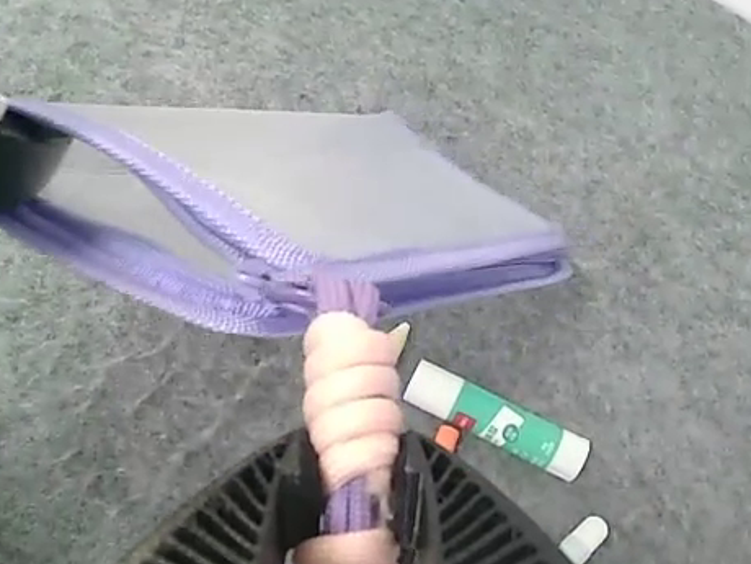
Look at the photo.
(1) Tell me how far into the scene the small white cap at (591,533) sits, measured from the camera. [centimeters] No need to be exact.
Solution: Its depth is about 31 centimeters.
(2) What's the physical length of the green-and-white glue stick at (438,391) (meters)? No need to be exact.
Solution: I'd say 0.08 meters.
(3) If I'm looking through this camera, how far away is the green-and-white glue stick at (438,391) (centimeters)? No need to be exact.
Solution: I'd estimate 32 centimeters.
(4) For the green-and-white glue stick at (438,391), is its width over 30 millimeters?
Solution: no
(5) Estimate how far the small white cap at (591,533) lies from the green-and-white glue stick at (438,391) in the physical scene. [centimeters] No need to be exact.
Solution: ~9 centimeters
